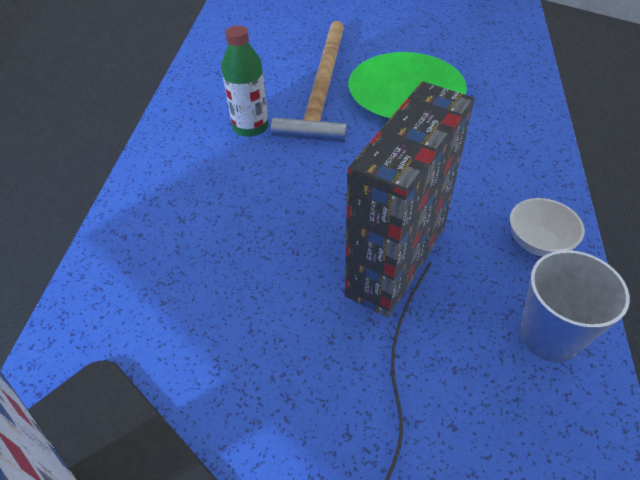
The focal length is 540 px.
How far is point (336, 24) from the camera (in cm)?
97.5
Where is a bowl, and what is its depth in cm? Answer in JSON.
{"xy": [545, 226], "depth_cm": 68.3}
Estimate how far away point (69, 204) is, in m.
1.80
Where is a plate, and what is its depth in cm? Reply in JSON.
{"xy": [398, 79], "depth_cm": 89.8}
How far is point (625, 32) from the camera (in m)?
2.42
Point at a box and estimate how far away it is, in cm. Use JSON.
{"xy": [402, 194], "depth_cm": 45.8}
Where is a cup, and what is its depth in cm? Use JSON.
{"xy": [573, 298], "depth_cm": 57.7}
